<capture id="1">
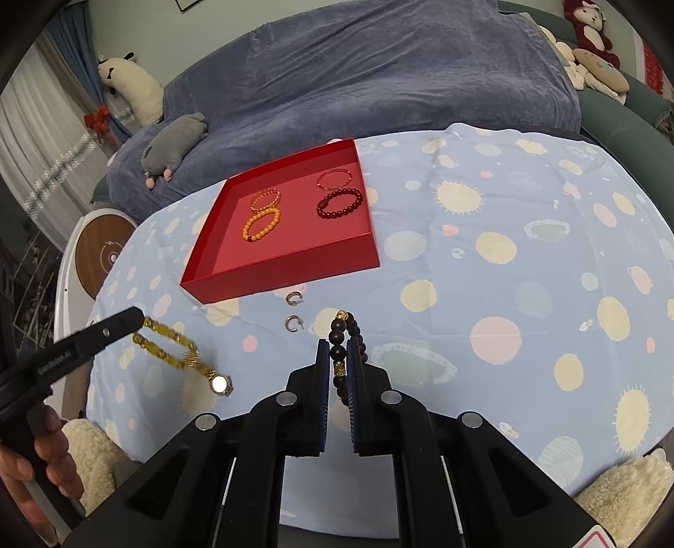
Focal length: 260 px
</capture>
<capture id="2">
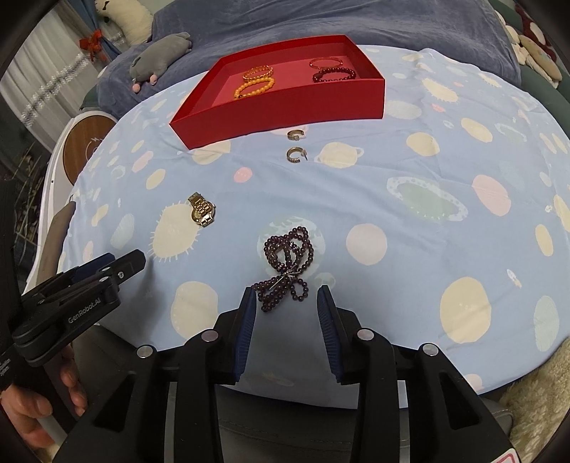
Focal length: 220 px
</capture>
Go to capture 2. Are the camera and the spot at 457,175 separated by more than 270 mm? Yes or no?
no
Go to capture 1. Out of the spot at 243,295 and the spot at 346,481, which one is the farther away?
the spot at 243,295
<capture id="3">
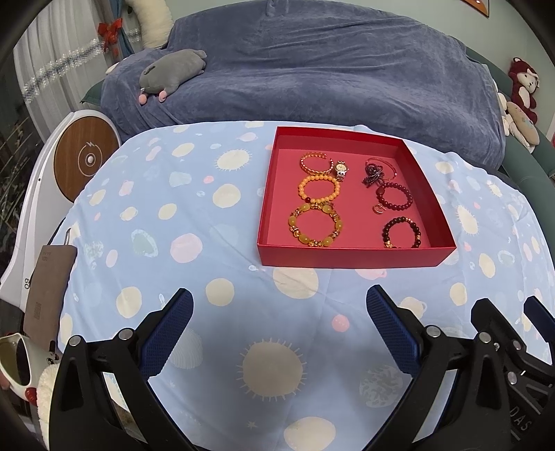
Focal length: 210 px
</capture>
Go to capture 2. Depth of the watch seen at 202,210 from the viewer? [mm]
190 mm
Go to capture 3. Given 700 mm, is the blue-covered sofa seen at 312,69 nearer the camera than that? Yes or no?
no
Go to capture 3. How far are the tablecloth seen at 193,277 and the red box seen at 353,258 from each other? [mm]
188 mm
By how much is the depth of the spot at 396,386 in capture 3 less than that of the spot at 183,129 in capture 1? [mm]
835 mm
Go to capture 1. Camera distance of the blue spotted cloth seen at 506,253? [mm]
235 mm
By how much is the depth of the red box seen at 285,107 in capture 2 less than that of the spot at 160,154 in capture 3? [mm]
213 mm
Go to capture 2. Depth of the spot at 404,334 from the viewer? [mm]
116 mm
